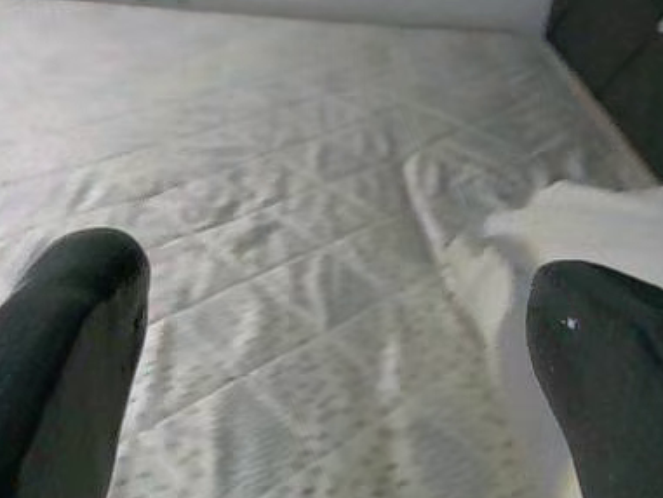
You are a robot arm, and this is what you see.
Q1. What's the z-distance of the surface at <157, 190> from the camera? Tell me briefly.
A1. Depth: 81.4 cm.

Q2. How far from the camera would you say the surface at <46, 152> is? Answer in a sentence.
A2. It's roughly 85.8 cm from the lens.

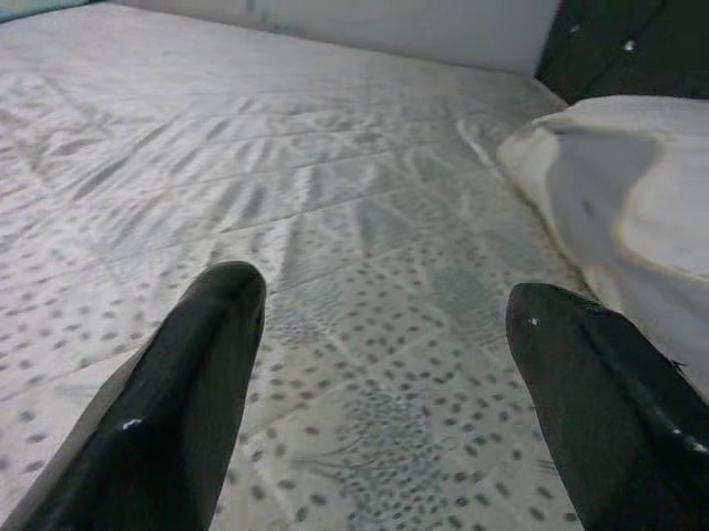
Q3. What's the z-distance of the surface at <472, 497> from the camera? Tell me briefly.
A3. Depth: 26.3 cm.

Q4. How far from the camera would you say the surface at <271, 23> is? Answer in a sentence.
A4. It's roughly 129.9 cm from the lens.

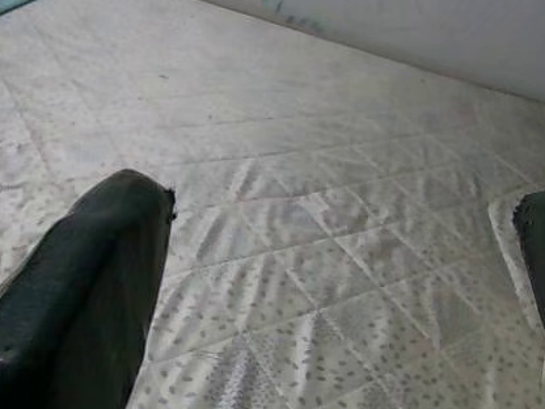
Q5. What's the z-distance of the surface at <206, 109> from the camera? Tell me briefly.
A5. Depth: 89.9 cm.

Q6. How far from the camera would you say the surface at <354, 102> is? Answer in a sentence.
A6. It's roughly 104.2 cm from the lens.

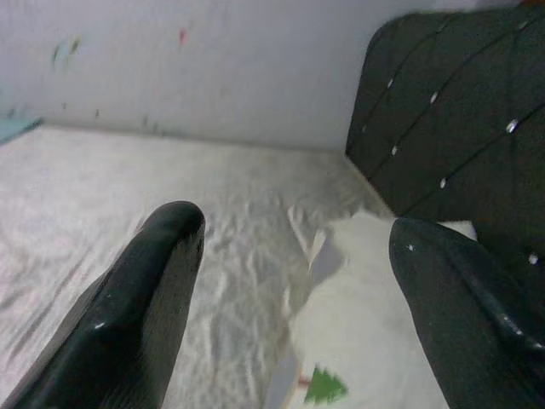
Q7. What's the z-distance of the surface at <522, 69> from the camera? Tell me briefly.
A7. Depth: 65.7 cm.

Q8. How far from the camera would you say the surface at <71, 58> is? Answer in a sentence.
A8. It's roughly 128.9 cm from the lens.

